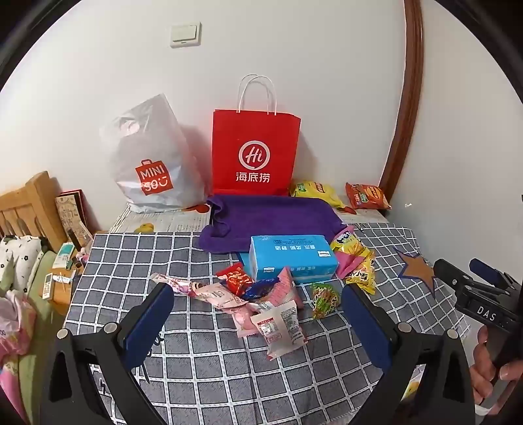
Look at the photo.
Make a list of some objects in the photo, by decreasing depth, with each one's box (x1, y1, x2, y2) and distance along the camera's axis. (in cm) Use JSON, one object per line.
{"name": "red snack packet", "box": [345, 183, 391, 210], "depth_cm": 66.3}
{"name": "yellow snack bag", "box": [291, 181, 356, 214], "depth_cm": 62.8}
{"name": "purple towel", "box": [199, 195, 346, 253], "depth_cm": 52.4}
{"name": "red paper bag", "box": [212, 75, 301, 195], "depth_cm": 51.0}
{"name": "white plastic bag", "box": [100, 94, 205, 213], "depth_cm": 43.0}
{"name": "yellow snack bag", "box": [330, 232, 372, 257], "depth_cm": 38.6}
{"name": "yellow snack bag", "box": [345, 252, 376, 295], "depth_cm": 35.7}
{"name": "blue tissue box", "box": [249, 235, 338, 283], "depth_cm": 34.8}
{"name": "red snack packet", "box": [216, 263, 254, 297], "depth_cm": 33.3}
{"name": "pink snack packet", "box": [148, 272, 202, 297], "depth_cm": 30.4}
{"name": "pink snack packet", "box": [194, 282, 247, 309], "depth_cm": 29.4}
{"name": "pink snack packet", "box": [248, 267, 303, 312], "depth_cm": 29.2}
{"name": "green candy packet", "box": [312, 283, 341, 319], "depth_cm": 28.6}
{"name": "pink snack packet", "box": [223, 306, 258, 338], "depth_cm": 27.4}
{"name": "pink snack packet", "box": [251, 300, 307, 360], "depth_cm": 25.4}

